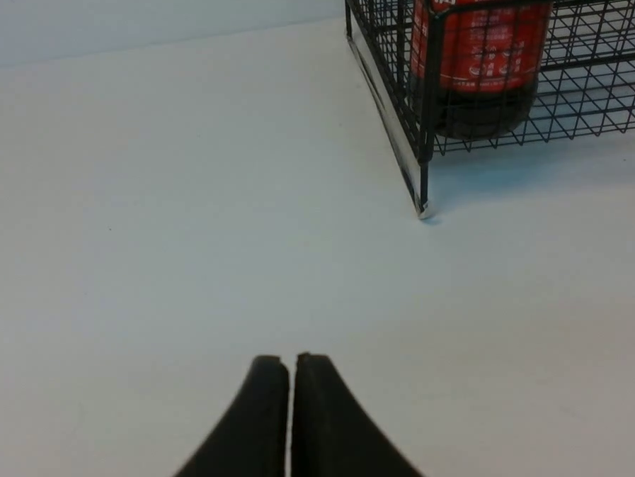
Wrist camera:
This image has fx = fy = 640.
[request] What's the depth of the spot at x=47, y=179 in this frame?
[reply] Roughly 0.416 m from the viewpoint.
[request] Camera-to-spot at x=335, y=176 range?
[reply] Maybe 0.397 m.
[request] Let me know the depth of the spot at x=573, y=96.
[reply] Roughly 0.436 m from the viewpoint.
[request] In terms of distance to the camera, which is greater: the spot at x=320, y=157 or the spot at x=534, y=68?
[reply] That would be the spot at x=320, y=157.
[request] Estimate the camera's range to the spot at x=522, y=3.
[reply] 0.280 m.
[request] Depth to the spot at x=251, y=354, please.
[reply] Roughly 0.296 m.
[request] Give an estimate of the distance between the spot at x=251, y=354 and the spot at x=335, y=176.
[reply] My estimate is 0.143 m.
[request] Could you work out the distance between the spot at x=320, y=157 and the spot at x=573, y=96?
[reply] Around 0.174 m.
